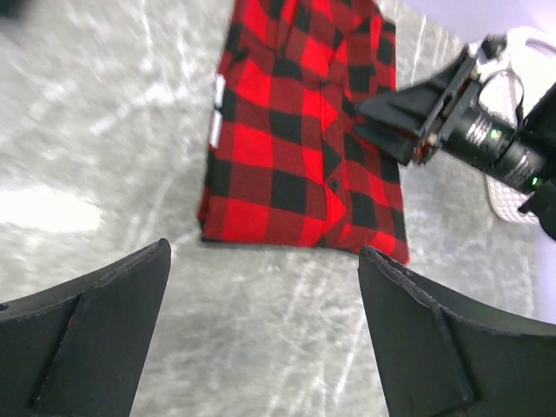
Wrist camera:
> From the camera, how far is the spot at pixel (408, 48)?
About 552 mm.
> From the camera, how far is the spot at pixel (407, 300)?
About 95 mm.
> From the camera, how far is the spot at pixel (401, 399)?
About 98 mm.
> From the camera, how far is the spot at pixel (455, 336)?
About 69 mm.
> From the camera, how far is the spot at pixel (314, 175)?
About 356 mm.
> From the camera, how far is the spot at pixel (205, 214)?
About 338 mm.
